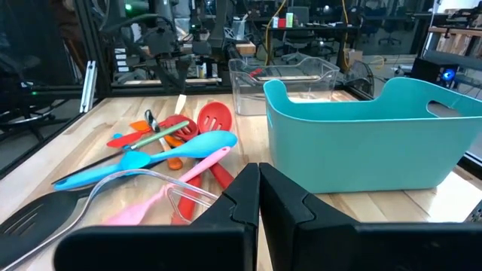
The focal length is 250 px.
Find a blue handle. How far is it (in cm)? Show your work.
Location: (87, 177)
Opposite edges: (53, 187), (119, 168)
Span in pixels = sqrt((119 - 53)**2 + (187 - 168)**2) = 69 px
Physical span ~ 8.9 cm
Depth = focal length * physical span / span in pixels = 250 * 8.9 / 69 = 32.2 cm
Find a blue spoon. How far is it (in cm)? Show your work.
Location: (212, 140)
Opposite edges: (63, 180), (236, 137)
Span in pixels = sqrt((236 - 63)**2 + (180 - 137)**2) = 178 px
Physical span ~ 25.8 cm
Depth = focal length * physical span / span in pixels = 250 * 25.8 / 178 = 36.2 cm
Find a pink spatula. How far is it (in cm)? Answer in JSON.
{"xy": [129, 217], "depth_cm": 29.2}
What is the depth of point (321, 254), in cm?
4.9
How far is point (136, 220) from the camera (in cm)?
29.1
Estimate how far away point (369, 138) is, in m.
0.283
